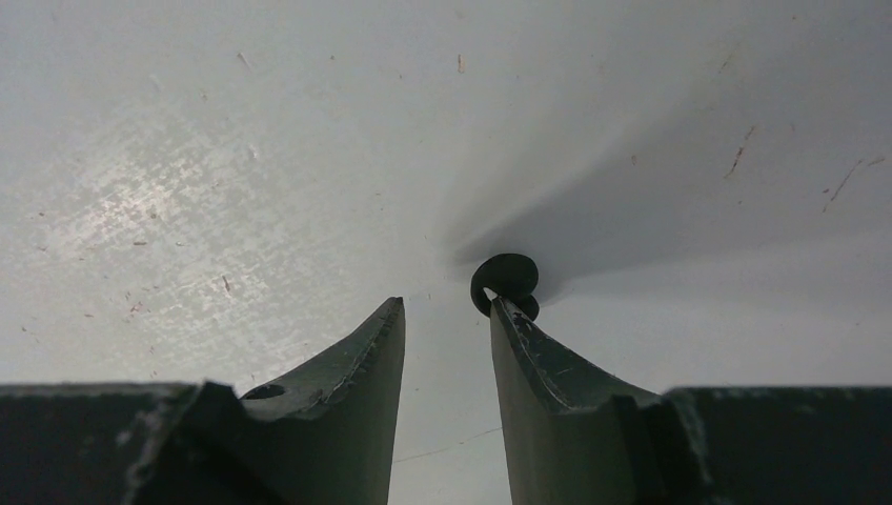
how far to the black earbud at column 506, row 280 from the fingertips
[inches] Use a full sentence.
The Euclidean distance from the gripper fingertips to the black earbud at column 506, row 280 is 0.9 inches.
